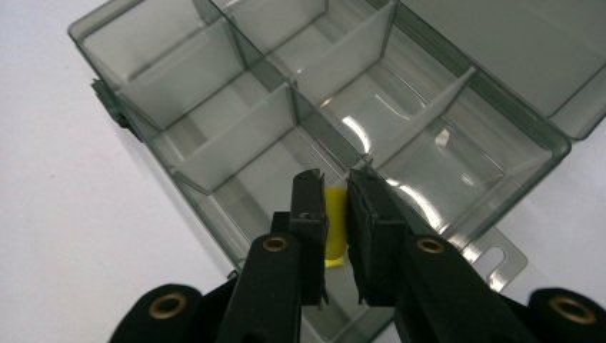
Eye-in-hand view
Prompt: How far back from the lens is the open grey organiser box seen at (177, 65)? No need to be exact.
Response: 15 cm

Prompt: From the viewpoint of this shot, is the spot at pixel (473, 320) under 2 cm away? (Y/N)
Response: N

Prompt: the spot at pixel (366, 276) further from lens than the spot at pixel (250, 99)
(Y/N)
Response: N

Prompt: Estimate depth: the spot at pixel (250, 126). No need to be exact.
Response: 14 cm

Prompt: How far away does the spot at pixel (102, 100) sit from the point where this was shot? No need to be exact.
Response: 15 cm

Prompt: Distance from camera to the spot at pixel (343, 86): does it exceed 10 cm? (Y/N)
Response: Y

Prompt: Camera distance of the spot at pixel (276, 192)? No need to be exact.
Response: 16 cm

